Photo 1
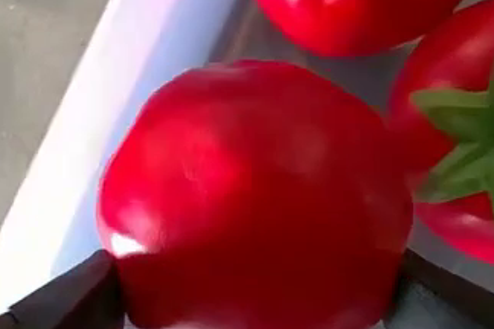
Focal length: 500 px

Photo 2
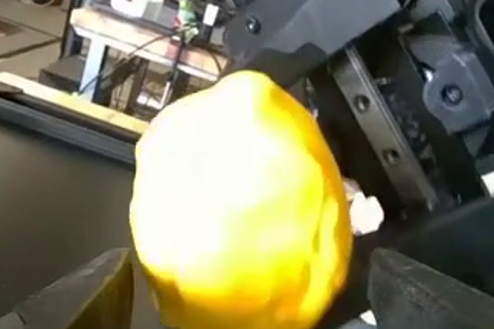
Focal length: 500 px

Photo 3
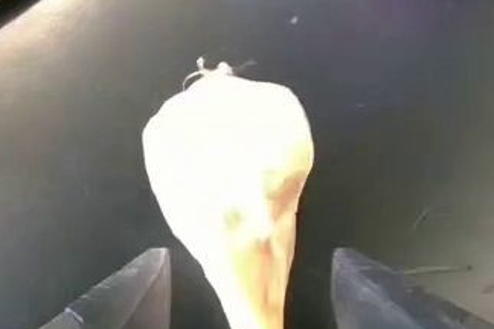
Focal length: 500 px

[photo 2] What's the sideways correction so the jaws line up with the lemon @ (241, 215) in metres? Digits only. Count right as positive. -0.004
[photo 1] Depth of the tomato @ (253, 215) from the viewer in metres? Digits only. 0.083
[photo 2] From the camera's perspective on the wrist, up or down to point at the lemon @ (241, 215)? up
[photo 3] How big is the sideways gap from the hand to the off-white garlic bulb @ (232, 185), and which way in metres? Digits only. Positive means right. -0.006
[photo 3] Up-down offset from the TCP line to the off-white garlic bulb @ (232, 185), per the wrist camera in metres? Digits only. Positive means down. -0.022
